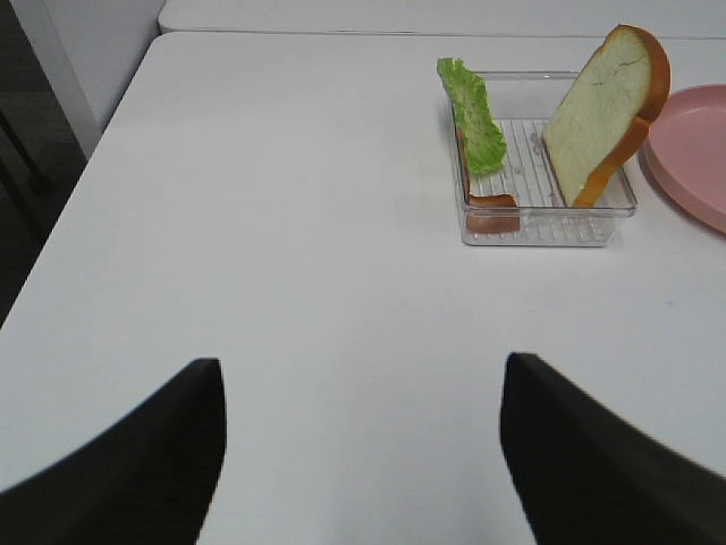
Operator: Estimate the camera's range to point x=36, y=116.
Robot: 179.1 cm
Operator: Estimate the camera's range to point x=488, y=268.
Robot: 45.7 cm
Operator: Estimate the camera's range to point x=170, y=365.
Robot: 39.9 cm
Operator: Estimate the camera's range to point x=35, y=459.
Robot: 35.6 cm
